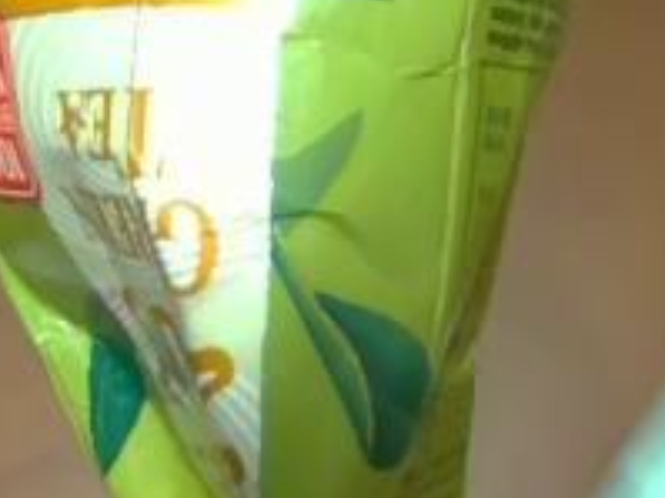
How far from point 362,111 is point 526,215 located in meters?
0.394

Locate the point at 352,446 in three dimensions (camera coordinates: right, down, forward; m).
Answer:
(0.001, 0.015, 0.081)

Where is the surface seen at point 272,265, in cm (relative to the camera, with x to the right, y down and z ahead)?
(-0.4, 0.1, 7.7)

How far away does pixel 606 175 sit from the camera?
1.535 ft

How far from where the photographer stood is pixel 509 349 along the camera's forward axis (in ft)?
1.458

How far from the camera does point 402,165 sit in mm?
79

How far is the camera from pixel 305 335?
0.257 ft

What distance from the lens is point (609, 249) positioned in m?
0.457

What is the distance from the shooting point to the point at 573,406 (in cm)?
43.6

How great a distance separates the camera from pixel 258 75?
7.6 centimetres

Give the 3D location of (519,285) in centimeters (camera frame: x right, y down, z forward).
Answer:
(7.7, 1.5, 45.2)

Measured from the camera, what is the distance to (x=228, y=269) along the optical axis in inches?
3.05

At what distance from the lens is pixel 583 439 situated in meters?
0.432
